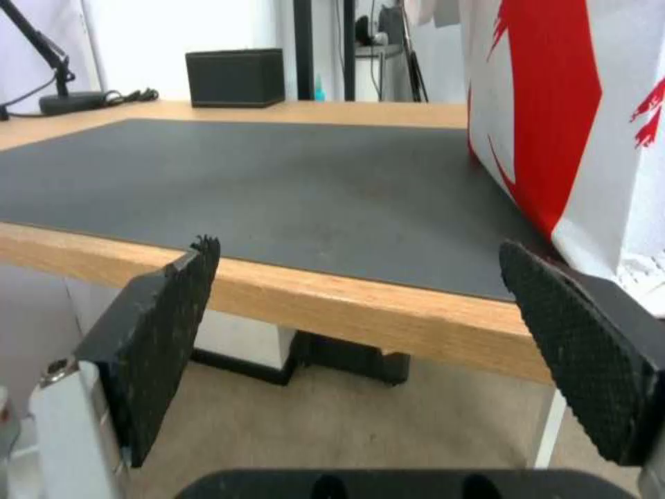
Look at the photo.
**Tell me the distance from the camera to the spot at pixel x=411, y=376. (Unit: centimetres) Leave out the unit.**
125

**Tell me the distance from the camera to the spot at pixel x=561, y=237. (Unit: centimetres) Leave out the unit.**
24

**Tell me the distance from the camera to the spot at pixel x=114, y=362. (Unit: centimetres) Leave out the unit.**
7

